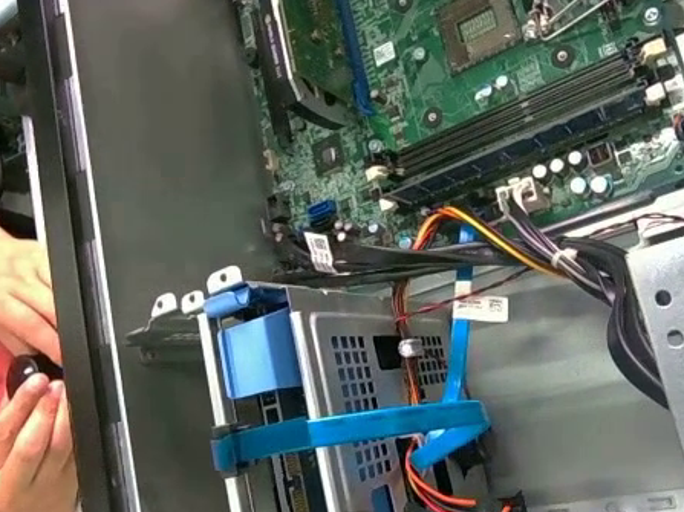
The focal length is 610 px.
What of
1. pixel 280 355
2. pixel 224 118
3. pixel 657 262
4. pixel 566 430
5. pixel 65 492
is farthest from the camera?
pixel 65 492

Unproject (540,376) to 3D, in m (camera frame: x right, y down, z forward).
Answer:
(0.107, 0.065, 0.316)

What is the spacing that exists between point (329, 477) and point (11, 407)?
0.37m

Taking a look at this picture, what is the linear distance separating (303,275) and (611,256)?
14.9 cm

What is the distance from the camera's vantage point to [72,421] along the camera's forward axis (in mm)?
246

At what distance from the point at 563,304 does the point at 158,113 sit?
0.777 feet

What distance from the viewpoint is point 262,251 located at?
0.38m

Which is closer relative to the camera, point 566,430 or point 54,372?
point 566,430

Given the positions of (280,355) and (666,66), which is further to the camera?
(666,66)

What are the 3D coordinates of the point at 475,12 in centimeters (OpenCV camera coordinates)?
(7.3, -13.3, 34.0)

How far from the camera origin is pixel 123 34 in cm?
32.5

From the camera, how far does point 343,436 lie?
0.526 ft

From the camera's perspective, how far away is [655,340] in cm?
14.2

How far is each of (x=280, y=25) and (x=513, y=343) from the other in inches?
8.23

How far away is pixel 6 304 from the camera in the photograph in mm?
511

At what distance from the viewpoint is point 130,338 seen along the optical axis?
25.7 cm

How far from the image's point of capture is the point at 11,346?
542 millimetres

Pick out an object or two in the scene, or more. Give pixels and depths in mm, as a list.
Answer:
- blue carrier bracket (256, 359): 218 mm
